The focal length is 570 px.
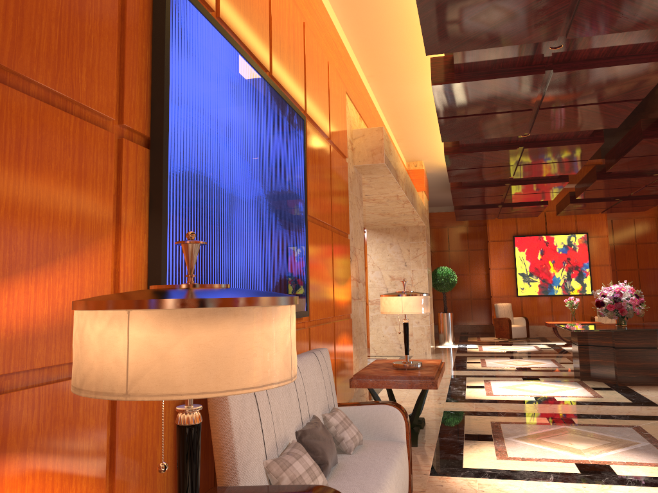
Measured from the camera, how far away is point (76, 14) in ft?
5.90

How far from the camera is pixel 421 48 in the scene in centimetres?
679

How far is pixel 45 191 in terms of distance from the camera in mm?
1622

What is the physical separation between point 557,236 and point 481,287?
336 centimetres

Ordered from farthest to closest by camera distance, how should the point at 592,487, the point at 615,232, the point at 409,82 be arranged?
the point at 615,232, the point at 409,82, the point at 592,487

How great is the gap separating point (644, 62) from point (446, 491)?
4.05 meters

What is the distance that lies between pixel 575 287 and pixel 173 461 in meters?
15.5

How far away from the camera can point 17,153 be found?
1527 mm

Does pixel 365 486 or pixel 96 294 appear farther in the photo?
pixel 365 486

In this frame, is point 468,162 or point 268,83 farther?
point 468,162

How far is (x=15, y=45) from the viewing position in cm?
154

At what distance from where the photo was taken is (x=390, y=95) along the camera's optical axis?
27.5 ft

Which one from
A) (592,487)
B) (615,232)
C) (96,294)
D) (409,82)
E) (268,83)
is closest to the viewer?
(96,294)

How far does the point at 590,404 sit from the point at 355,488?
4.80 meters

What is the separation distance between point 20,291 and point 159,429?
2.89ft

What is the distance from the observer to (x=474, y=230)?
61.6 feet

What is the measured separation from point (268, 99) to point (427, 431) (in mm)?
3529

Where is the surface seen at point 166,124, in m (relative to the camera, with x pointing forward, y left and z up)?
(2.19, 0.63, 0.38)

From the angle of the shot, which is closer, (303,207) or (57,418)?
(57,418)

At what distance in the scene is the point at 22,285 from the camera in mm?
1522

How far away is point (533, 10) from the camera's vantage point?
13.5 ft

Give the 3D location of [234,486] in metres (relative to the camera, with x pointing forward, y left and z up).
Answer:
(2.12, 0.35, -0.98)

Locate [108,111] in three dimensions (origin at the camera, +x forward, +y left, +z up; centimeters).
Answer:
(194, 75, 38)
